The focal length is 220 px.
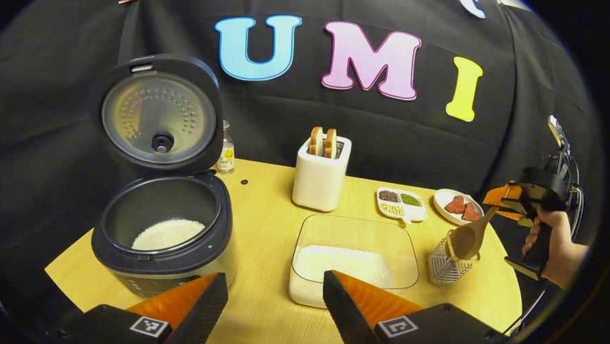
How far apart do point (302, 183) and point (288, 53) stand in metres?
0.532

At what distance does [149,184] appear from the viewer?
33.1 centimetres

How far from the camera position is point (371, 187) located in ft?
2.380

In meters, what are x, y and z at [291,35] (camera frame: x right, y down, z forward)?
(-0.028, -0.555, 0.646)

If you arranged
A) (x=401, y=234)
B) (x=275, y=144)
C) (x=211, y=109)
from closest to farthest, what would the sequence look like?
(x=211, y=109)
(x=401, y=234)
(x=275, y=144)

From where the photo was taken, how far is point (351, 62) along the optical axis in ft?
2.205

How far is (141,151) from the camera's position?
31.9cm

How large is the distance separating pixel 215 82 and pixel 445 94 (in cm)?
79.3

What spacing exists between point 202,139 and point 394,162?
0.705 metres

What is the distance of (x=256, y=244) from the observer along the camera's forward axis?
43.3 centimetres

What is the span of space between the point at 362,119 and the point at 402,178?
315 mm

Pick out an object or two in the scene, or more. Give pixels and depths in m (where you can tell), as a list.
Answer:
- wire chopstick holder [445, 265]
- white toaster [321, 175]: 0.522 m
- wooden spoon [468, 239]
- rice cooker [159, 240]: 0.312 m
- small bottle [226, 154]

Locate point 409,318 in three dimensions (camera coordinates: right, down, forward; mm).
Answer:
(49, 72, 67)

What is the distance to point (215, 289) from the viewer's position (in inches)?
4.33

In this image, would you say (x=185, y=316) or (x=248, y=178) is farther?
(x=248, y=178)

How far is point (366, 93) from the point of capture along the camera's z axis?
2.350 ft

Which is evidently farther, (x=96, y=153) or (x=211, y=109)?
(x=96, y=153)

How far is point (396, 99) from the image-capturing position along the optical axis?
2.316 ft
